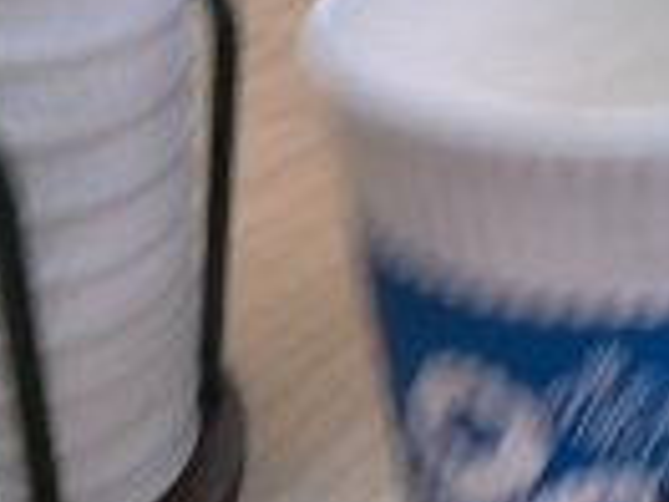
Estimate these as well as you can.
[INFO] the spot at (580, 342)/the spot at (235, 377) closer to camera: the spot at (580, 342)
[INFO] the spot at (565, 58)/the spot at (271, 337) closer to camera: the spot at (565, 58)
[INFO] the spot at (114, 174)/the spot at (255, 484) closer to camera: the spot at (114, 174)
